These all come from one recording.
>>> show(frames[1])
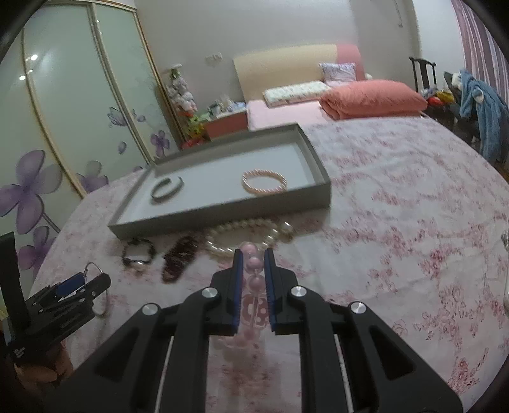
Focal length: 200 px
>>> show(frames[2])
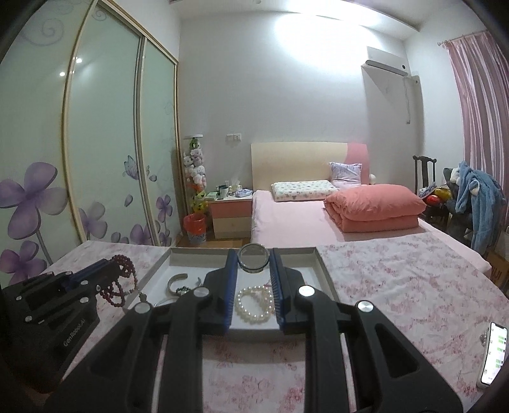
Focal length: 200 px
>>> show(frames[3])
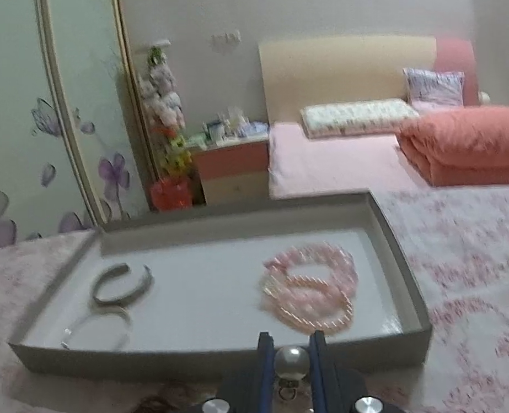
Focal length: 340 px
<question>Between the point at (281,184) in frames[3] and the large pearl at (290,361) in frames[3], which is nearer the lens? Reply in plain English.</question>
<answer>Checking the large pearl at (290,361) in frames[3] against the point at (281,184) in frames[3], the one with less depth is the large pearl at (290,361) in frames[3].</answer>
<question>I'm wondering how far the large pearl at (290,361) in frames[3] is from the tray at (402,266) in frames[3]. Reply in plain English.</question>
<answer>The vector from the tray at (402,266) in frames[3] to the large pearl at (290,361) in frames[3] has a length of 16.2 centimeters.</answer>
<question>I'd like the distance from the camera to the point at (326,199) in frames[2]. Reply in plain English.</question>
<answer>Measured from the camera, the point at (326,199) in frames[2] is 159.0 centimeters away.</answer>
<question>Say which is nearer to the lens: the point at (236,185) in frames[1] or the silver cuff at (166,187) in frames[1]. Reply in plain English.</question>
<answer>When the point at (236,185) in frames[1] and the silver cuff at (166,187) in frames[1] are compared by distance to the camera, the closer is the point at (236,185) in frames[1].</answer>
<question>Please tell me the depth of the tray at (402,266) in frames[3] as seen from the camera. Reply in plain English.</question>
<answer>The camera sees the tray at (402,266) in frames[3] at a depth of 23.5 centimeters.</answer>
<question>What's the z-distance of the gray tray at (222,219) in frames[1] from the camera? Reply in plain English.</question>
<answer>The camera is separated from the gray tray at (222,219) in frames[1] by 22.9 centimeters.</answer>
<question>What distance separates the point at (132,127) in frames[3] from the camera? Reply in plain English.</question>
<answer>Looking through the camera, the point at (132,127) in frames[3] is about 217.2 centimeters away.</answer>
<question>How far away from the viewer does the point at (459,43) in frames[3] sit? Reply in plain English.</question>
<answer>The depth at the point at (459,43) in frames[3] is 187.1 centimeters.</answer>
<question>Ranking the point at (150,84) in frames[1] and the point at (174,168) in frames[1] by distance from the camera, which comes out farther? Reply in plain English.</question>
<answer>Measured from the camera, the farther of the point at (150,84) in frames[1] and the point at (174,168) in frames[1] is the point at (150,84) in frames[1].</answer>
